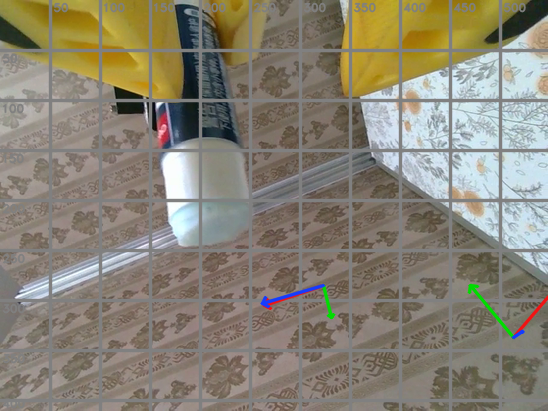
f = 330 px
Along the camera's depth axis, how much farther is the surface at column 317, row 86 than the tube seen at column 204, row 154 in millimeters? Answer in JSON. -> {"value_mm": 678}
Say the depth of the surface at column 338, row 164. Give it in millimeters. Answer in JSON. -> {"value_mm": 857}
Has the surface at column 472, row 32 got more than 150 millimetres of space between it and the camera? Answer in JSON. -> {"value": false}
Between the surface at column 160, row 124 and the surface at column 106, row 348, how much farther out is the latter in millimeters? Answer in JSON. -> {"value_mm": 510}
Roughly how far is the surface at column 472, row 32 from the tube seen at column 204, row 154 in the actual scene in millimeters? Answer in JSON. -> {"value_mm": 65}
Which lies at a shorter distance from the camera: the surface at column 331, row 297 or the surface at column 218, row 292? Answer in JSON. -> {"value": "surface at column 331, row 297"}
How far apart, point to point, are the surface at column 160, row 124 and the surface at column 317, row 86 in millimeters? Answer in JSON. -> {"value_mm": 727}
